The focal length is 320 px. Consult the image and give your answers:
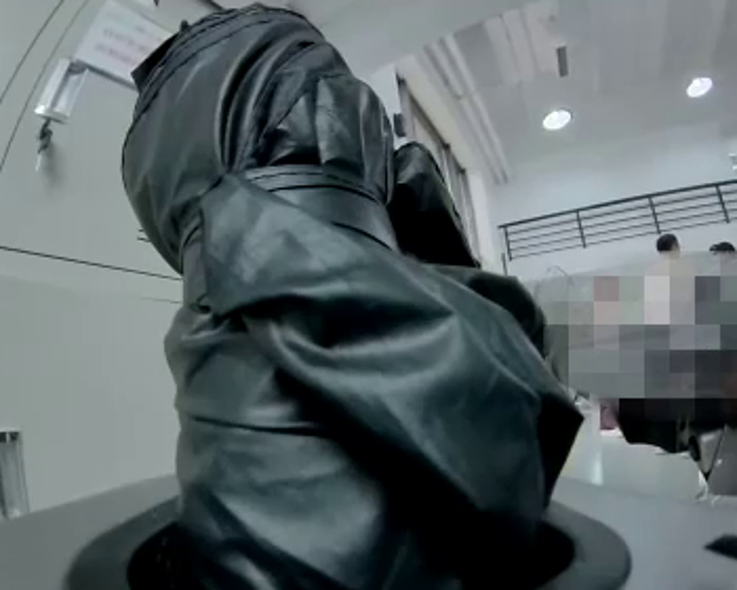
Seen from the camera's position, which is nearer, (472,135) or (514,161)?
(472,135)

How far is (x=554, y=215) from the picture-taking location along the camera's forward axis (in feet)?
18.97

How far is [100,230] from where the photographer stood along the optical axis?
0.30m

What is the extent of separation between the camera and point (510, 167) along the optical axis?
20.797ft

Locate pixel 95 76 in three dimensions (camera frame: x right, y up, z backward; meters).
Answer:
(-0.361, 0.300, -0.297)

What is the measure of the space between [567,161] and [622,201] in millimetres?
1351

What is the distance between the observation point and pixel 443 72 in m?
4.03

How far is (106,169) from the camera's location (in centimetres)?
31.4

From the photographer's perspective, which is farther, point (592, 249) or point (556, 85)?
point (592, 249)

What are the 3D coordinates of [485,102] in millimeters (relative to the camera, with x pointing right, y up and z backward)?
(1961, 3224, -4744)

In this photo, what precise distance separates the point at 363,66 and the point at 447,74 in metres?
3.55

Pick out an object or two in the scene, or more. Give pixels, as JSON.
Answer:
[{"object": "folded black umbrella", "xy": [325, 384]}]

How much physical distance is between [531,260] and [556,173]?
1.85 metres

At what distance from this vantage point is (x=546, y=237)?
588.8 cm

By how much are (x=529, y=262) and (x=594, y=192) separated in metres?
1.89

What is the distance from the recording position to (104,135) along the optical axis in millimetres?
312

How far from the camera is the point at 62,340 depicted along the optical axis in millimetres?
249

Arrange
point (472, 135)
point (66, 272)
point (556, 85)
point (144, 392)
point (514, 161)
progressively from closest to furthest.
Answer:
point (66, 272) → point (144, 392) → point (556, 85) → point (472, 135) → point (514, 161)
